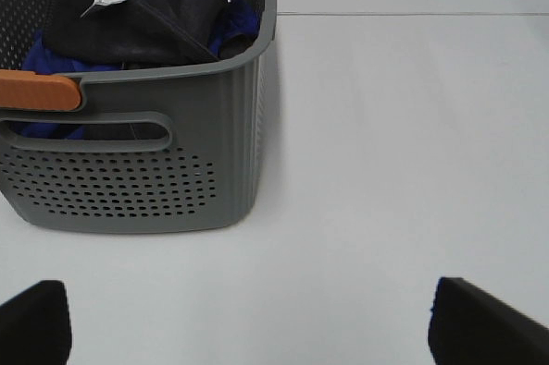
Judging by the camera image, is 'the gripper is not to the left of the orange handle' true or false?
true

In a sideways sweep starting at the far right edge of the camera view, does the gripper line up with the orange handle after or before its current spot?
after

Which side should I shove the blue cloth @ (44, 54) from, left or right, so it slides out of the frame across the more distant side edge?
left

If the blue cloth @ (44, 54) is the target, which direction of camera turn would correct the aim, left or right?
left

